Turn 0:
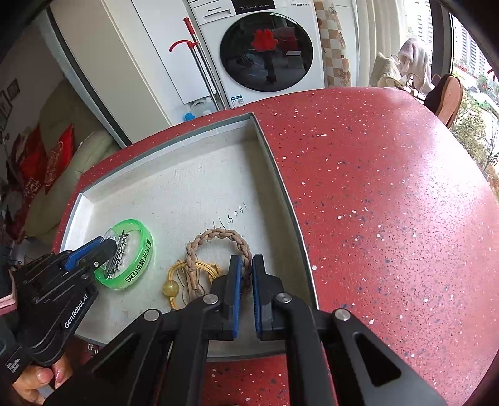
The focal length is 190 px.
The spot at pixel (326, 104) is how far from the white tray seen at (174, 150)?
22.0 cm

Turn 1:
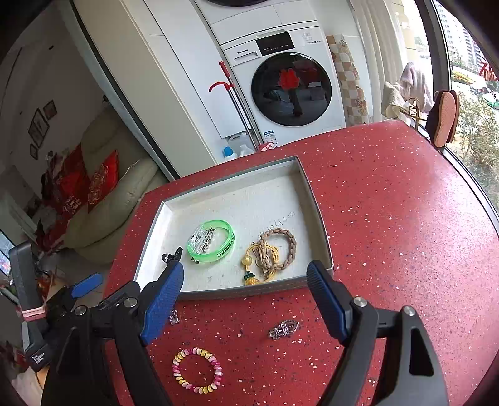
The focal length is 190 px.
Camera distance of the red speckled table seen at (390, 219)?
20.4 cm

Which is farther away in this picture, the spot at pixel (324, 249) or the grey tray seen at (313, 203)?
the grey tray seen at (313, 203)

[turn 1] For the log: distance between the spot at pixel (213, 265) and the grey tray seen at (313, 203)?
16.5 cm

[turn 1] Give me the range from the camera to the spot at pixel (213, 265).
26.9 cm

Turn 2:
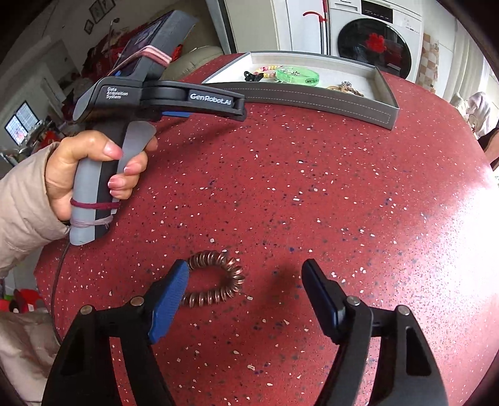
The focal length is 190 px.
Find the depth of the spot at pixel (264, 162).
18.8 cm

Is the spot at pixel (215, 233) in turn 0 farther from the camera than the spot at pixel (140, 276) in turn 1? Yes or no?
no

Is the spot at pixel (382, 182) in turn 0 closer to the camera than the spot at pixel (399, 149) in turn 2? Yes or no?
yes

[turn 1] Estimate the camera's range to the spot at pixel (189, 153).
102.7 cm

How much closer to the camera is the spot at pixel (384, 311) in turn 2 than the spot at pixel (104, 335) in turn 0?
6.8 cm

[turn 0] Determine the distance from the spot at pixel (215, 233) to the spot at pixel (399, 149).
22.0 cm

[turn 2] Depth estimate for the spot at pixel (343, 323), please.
6.2 cm

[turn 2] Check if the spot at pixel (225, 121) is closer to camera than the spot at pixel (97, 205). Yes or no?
no

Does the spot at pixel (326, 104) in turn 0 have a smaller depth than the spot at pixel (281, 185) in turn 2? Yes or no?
no

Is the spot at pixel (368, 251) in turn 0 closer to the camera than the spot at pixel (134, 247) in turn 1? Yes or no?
yes

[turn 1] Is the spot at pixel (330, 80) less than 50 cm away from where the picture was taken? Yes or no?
no

